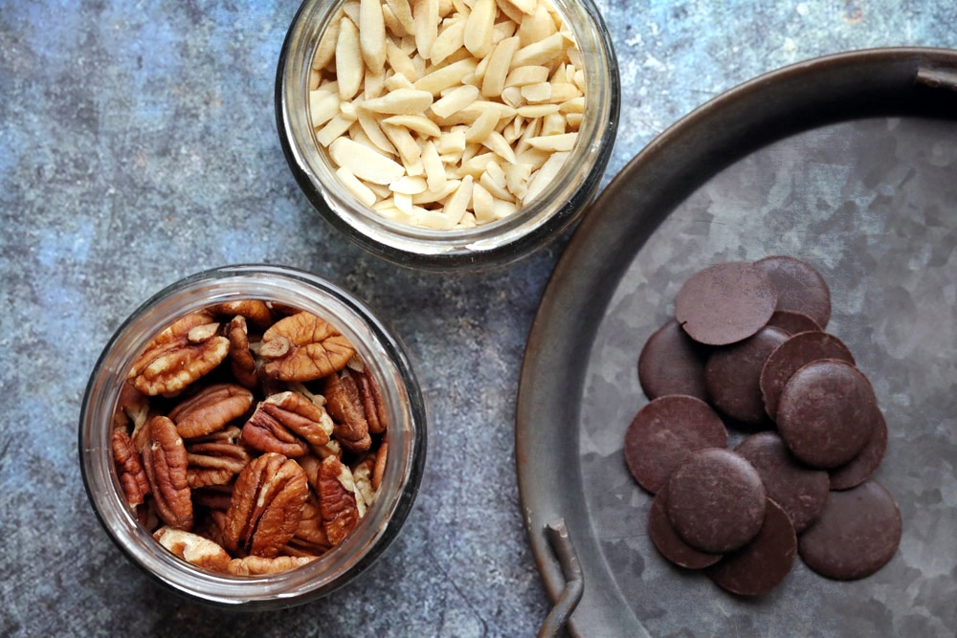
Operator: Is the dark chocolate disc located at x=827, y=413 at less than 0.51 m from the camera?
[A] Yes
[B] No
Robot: A
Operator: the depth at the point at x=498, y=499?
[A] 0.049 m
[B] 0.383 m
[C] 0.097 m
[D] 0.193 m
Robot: B
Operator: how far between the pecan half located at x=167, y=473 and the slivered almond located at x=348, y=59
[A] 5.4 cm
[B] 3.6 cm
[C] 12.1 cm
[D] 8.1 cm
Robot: C
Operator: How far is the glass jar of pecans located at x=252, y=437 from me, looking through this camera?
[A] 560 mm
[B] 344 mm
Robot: B
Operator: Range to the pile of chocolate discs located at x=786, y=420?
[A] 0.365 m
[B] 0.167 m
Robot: A
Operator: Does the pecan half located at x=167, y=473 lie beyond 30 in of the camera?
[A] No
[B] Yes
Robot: A
